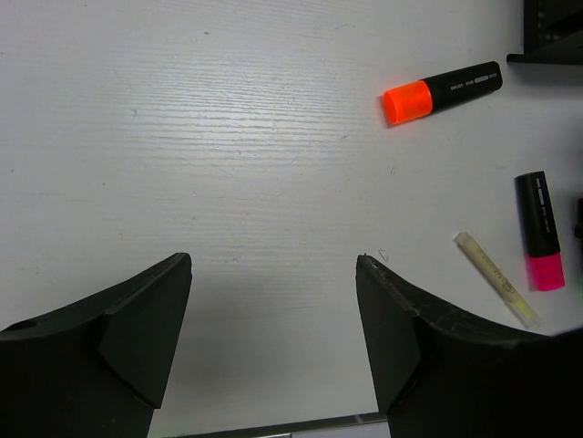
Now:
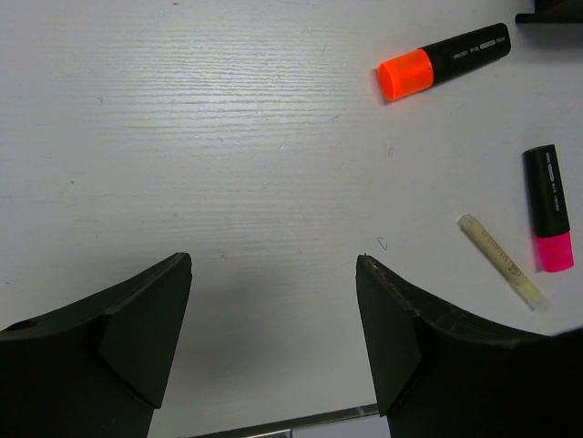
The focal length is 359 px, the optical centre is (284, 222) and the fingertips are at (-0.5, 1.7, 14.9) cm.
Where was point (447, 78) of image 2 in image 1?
[445, 106]
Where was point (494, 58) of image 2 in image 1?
[487, 91]
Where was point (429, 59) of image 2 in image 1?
[429, 90]
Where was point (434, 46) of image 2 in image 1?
[433, 79]
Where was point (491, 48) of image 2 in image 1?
[484, 82]
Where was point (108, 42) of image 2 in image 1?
[146, 63]
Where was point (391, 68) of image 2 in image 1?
[394, 96]
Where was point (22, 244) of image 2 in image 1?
[54, 237]
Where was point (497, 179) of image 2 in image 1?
[491, 201]
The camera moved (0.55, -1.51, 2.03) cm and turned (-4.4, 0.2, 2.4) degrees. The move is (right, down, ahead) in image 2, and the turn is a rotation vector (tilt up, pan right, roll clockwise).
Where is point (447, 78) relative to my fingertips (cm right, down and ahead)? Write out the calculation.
Same point in image 1: (445, 106)
Lens distortion: small, but the shift is too small to rely on once the turn is undone
Depth by eye: about 25.3 cm
Right of the camera: about 11.6 cm
Down from the camera: about -10.3 cm
Offset = (right, down, depth) - fingertips = (11.6, -10.3, 25.3) - (-0.5, 1.7, 14.9) = (12.1, -12.0, 10.4) cm
Would the fingertips close on that exact spot? no
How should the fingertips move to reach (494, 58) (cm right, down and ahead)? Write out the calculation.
Same point in image 1: (487, 91)
Lens distortion: small
Without the rotation = (487, 91) rotated by (4.4, -0.2, -2.4) degrees = (486, 50)
Shift in x = 486 - 494 = -8 px, too small to triangulate
Depth by eye: about 26.3 cm
Right of the camera: about 15.6 cm
Down from the camera: about -12.1 cm
Offset = (right, down, depth) - fingertips = (15.6, -12.1, 26.3) - (-0.5, 1.7, 14.9) = (16.1, -13.8, 11.4) cm
Would the fingertips close on that exact spot? no
